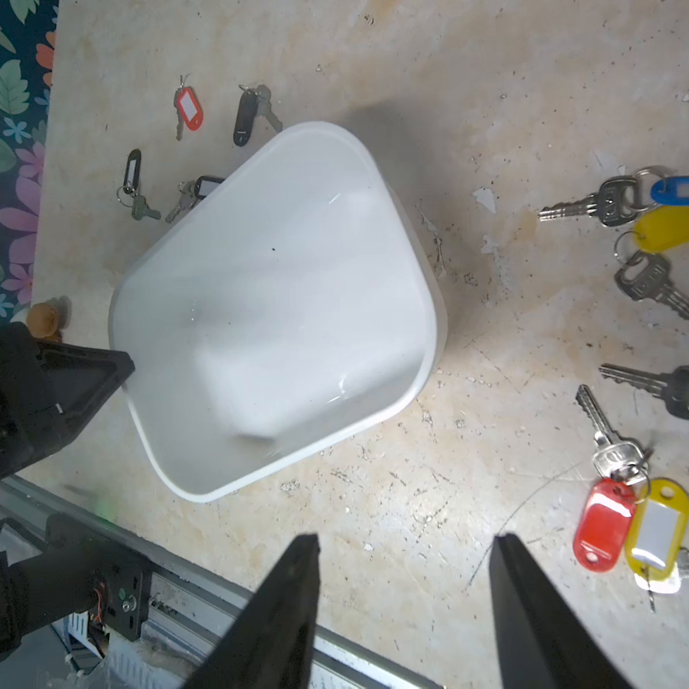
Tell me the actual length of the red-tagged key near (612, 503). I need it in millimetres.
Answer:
Best guess, 48 millimetres.
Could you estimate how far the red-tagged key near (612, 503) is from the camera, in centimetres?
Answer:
About 20.7 centimetres from the camera.
